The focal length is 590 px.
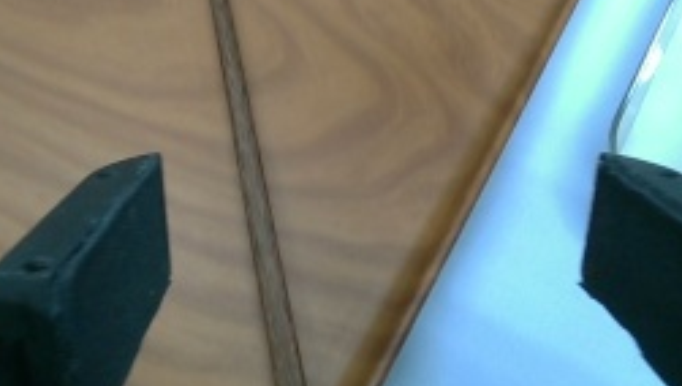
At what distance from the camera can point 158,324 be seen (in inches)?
5.92

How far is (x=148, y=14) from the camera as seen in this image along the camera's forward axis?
194 millimetres

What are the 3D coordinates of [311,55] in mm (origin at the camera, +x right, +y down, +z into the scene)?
(-10, -45, 191)

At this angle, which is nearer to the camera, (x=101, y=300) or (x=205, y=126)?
(x=101, y=300)

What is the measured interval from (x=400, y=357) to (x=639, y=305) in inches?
3.04

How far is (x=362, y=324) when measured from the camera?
0.153m

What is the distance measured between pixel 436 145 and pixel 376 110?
2.2cm

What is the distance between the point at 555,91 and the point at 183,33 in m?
0.125

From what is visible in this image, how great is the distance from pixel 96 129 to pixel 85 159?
0.034ft

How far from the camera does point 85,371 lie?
0.227 feet

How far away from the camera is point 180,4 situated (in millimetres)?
197

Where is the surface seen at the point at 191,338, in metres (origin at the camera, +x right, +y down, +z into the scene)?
(-0.038, 0.036, 0.149)

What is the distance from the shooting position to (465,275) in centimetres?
16.5

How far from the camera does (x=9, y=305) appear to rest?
2.51 inches

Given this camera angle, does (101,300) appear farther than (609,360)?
No

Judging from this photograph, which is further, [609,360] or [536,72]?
[536,72]

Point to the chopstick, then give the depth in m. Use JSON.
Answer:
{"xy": [235, 99], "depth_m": 0.180}

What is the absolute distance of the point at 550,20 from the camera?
20.1 cm
